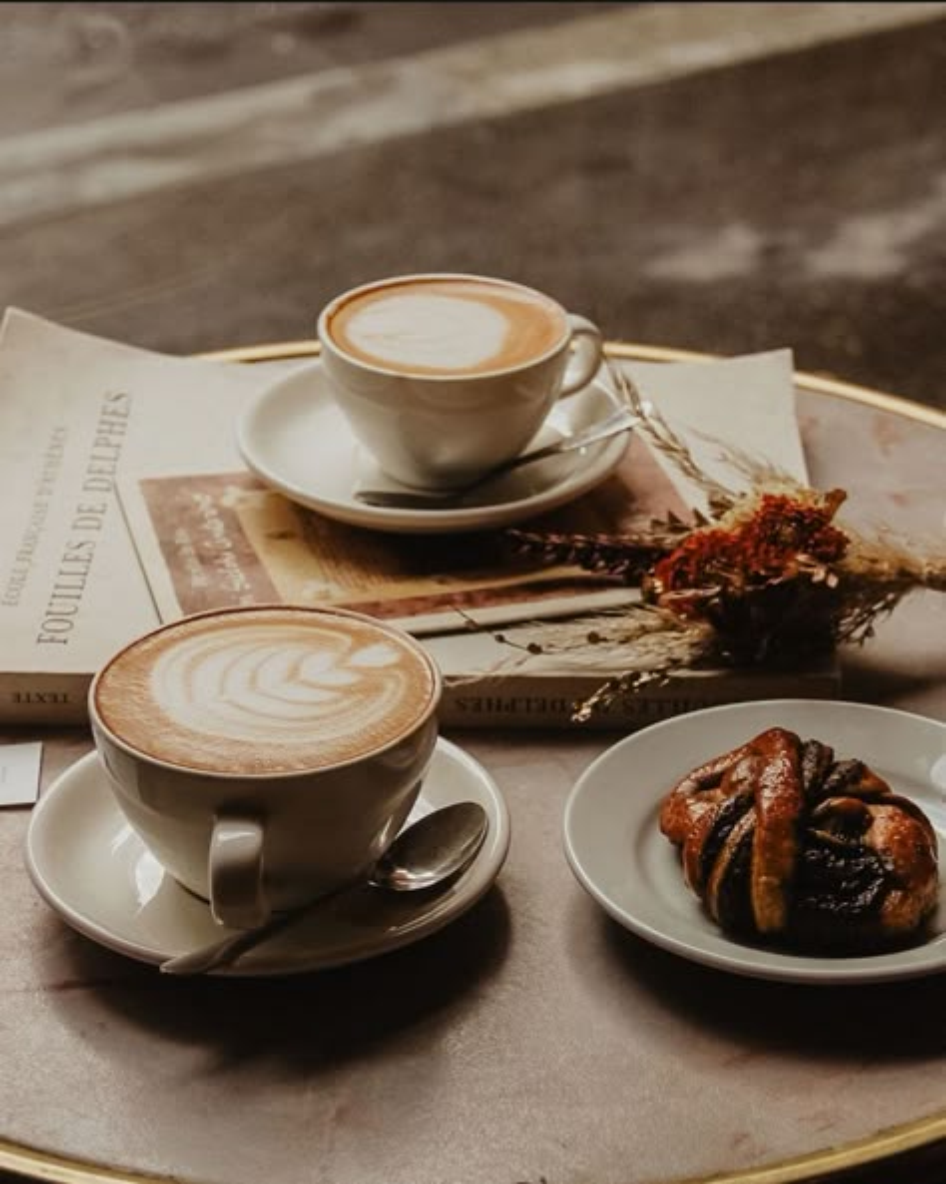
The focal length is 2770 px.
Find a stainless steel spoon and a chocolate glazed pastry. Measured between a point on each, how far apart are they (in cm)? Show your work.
Stainless steel spoon: pixel (390, 875), depth ≈ 89.6 cm
Chocolate glazed pastry: pixel (803, 847), depth ≈ 86.7 cm
Offset in the image plane ≈ 13.0 cm
Depth offset = 89.6 - 86.7 = 2.9 cm
Distance = sqrt(offset in the image plane^2 + depth offset^2) = sqrt(13.0^2 + 2.9^2) = 13.3 cm
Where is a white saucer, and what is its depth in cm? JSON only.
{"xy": [182, 923], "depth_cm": 88.0}
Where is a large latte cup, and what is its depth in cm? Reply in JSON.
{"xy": [266, 751], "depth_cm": 85.0}
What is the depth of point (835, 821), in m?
0.877
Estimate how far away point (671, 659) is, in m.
1.039
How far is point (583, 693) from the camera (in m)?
1.032
